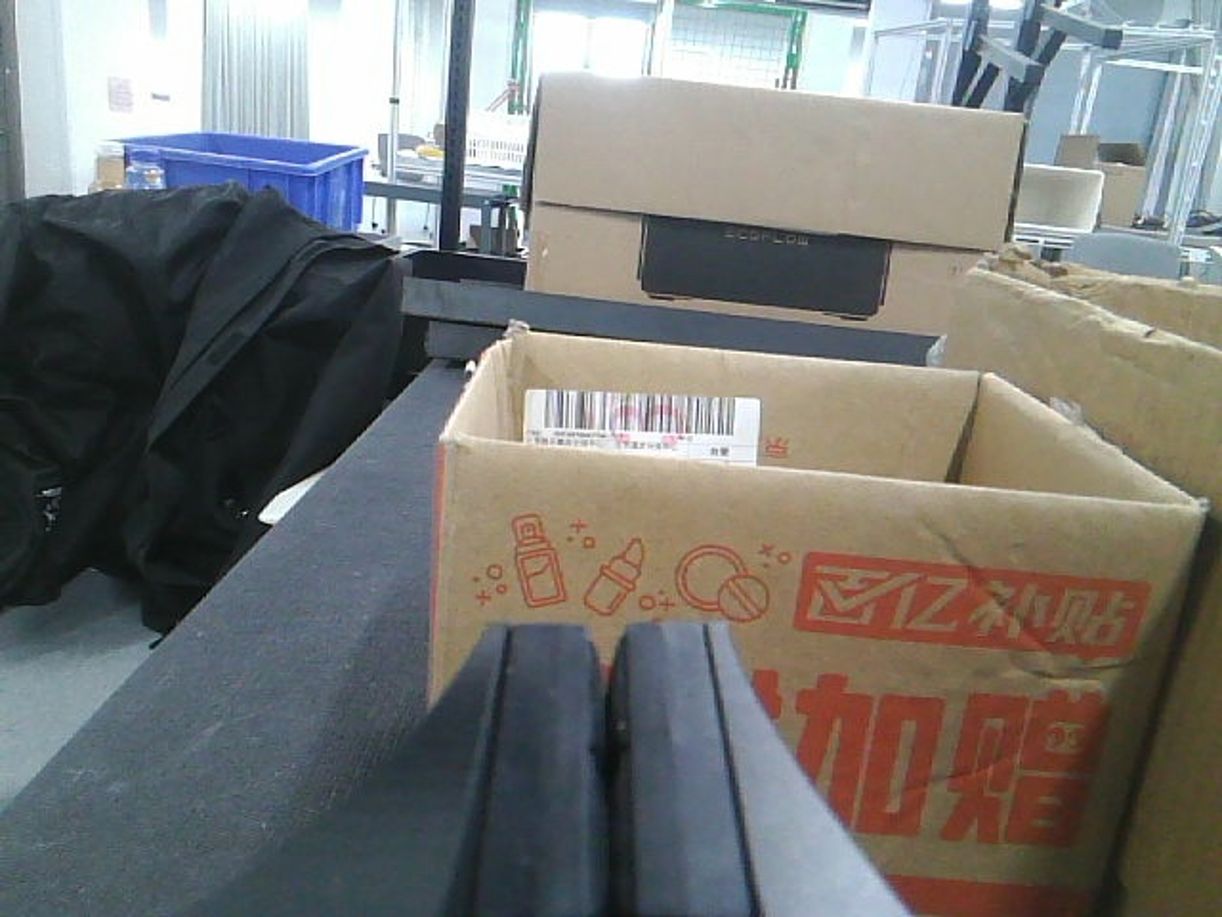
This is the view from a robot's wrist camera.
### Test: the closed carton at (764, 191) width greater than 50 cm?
no

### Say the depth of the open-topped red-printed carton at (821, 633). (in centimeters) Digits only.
24.7

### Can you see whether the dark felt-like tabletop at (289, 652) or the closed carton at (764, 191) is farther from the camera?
closed carton

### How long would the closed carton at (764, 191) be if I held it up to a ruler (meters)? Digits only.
0.459

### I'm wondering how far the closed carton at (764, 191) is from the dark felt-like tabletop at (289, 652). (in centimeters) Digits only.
64.4

